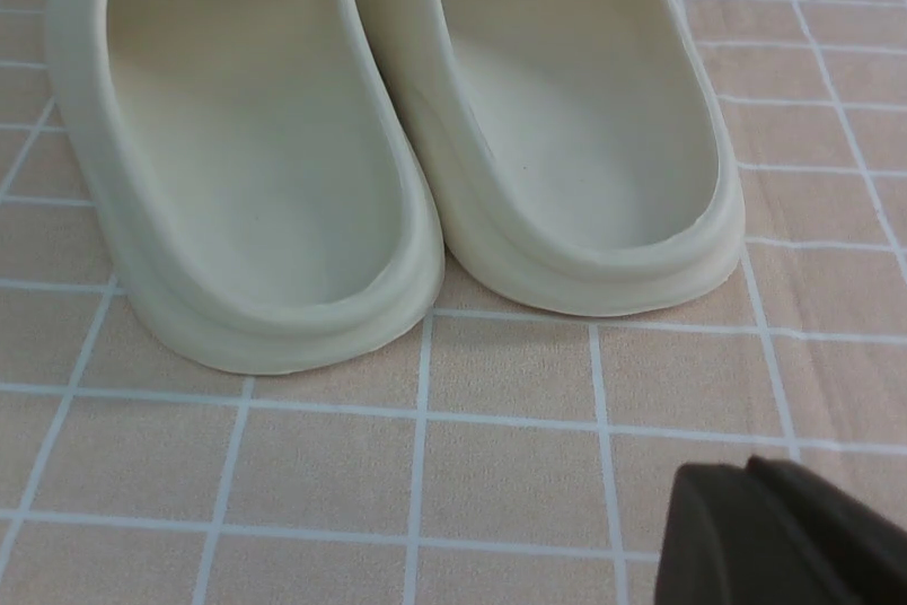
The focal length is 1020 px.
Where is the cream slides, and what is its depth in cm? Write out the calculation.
Location: (387, 125)
Opposite edges: (74, 149), (691, 41)
Span in the image = √((691 - 74)² + (149 - 41)²) = 626 px
Physical span ≈ 19.8 cm
Depth = focal length × physical span / span in the image = 1020 × 19.8 / 626 = 32.3 cm
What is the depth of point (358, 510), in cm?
25.2
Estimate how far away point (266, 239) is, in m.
0.298
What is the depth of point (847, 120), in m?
0.367
